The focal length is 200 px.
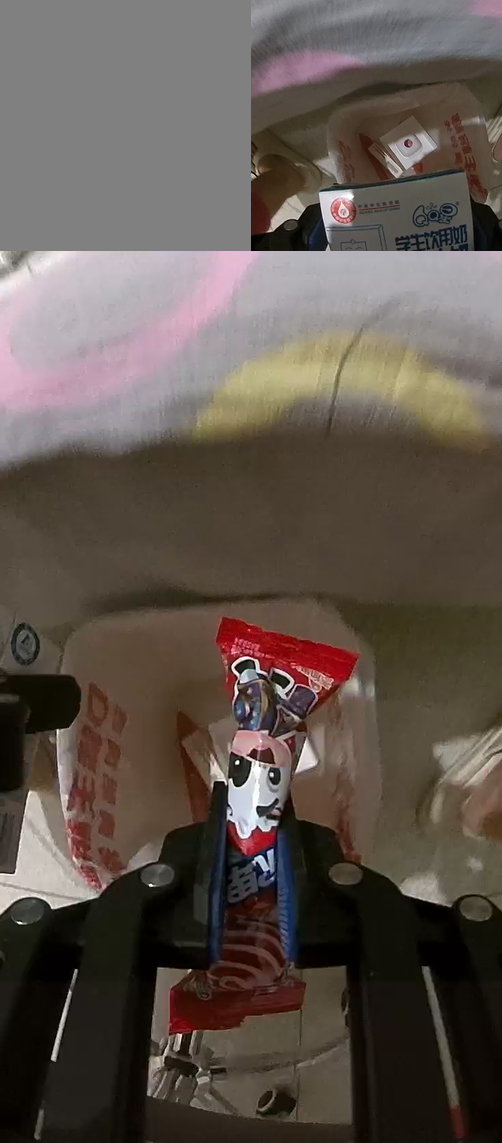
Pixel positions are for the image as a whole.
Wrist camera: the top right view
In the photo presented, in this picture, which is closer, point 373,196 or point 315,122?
point 373,196

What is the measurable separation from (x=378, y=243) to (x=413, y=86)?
0.223 meters

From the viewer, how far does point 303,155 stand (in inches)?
18.96

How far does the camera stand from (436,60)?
6.6 cm

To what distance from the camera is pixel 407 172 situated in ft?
1.460

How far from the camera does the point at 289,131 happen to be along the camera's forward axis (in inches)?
18.75

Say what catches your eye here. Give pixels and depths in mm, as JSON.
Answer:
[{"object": "printed plastic bag", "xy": [467, 126], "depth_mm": 297}, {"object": "white packet", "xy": [410, 145], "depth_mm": 443}, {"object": "milk carton", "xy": [400, 250], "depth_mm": 69}]

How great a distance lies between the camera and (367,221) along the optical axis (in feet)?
0.237

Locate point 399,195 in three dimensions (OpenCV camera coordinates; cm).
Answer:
(0.9, 2.8, 7.3)

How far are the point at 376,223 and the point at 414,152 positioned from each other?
15.02 inches

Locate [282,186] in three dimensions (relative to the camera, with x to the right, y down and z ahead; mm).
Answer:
(-198, 122, 357)

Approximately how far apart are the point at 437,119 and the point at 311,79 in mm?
363

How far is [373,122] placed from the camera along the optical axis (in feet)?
1.482

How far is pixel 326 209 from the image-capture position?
7.6 cm

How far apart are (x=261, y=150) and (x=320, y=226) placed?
1.320 feet

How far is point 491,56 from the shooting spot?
0.062m

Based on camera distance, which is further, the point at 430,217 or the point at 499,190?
the point at 499,190

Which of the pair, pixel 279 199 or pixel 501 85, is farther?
pixel 501 85
